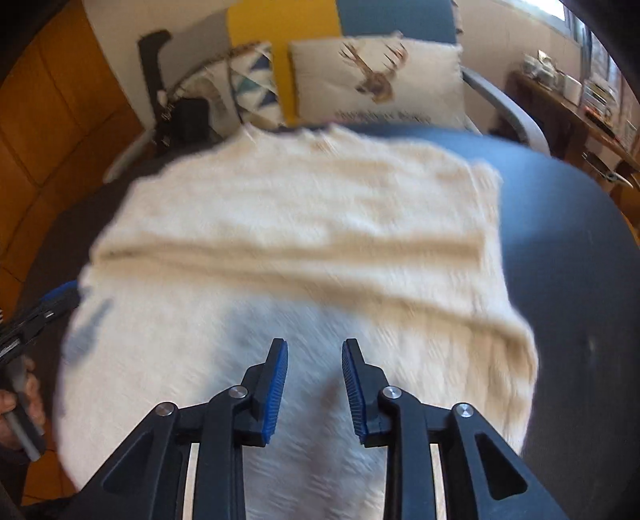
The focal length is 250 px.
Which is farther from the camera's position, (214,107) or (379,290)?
(214,107)

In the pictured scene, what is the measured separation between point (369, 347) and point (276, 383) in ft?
0.223

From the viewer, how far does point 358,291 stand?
0.481 ft

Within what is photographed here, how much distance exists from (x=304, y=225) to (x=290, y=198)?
34 millimetres

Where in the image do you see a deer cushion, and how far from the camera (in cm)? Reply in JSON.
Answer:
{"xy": [380, 80], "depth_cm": 48.5}

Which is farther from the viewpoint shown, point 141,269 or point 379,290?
point 141,269

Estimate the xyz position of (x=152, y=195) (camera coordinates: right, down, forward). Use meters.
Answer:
(-0.213, -0.107, 0.256)

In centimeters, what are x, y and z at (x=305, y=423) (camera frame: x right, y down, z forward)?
(-0.6, 8.3, 12.1)

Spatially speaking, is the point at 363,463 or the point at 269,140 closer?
the point at 363,463

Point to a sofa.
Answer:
[312, 20]

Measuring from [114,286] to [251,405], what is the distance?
0.216 meters

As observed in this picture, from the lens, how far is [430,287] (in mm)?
136

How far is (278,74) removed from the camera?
1.853 ft

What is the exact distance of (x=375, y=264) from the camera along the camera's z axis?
15.0 centimetres

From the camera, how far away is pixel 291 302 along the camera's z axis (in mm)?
154

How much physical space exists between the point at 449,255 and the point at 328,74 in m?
0.650

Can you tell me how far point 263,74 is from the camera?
0.534 meters

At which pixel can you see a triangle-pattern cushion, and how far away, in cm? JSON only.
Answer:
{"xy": [251, 83], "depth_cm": 54.5}

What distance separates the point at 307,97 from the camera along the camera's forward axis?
0.572 m

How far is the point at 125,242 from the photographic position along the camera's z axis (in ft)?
0.642

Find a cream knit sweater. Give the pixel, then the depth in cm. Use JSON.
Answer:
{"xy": [279, 239], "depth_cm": 17.4}
